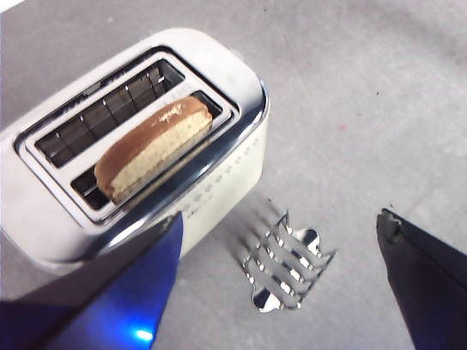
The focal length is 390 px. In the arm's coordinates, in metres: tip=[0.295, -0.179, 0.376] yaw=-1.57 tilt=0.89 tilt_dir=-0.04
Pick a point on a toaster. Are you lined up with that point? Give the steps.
Toaster: pixel (60, 219)
Where the gripper would land, going straight down: (267, 330)
Gap right in the picture ~ -0.167 m
Gap up in the picture ~ 0.063 m
Picture right, in the arm's axes = (cos(yaw), sin(yaw)) = (cos(-1.57), sin(-1.57)) = (0.001, -1.000)
Picture up, in the arm's axes = (-sin(yaw), cos(yaw)) = (1.000, 0.001)
Move = gap right * picture right + gap up * picture up = -0.167 * (0.001, -1.000) + 0.063 * (1.000, 0.001) = (0.063, 0.167) m
Target = tip + move = (0.295, -0.179) + (0.063, 0.167) = (0.358, -0.012) m
Length of the move = sqrt(0.063**2 + 0.167**2) = 0.178 m
Lined up (within 0.02 m)? 0.178 >= 0.02, so no
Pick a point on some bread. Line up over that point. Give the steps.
Bread: pixel (134, 157)
Where the gripper would land, going straight down: (267, 330)
Gap right in the picture ~ -0.102 m
Gap up in the picture ~ 0.094 m
Picture right, in the arm's axes = (cos(yaw), sin(yaw)) = (cos(-1.57), sin(-1.57)) = (0.001, -1.000)
Picture up, in the arm's axes = (-sin(yaw), cos(yaw)) = (1.000, 0.001)
Move = gap right * picture right + gap up * picture up = -0.102 * (0.001, -1.000) + 0.094 * (1.000, 0.001) = (0.094, 0.102) m
Target = tip + move = (0.295, -0.179) + (0.094, 0.102) = (0.389, -0.077) m
Length of the move = sqrt(0.094**2 + 0.102**2) = 0.139 m
Lined up already (within 0.02 m)? 0.139 >= 0.02, so no
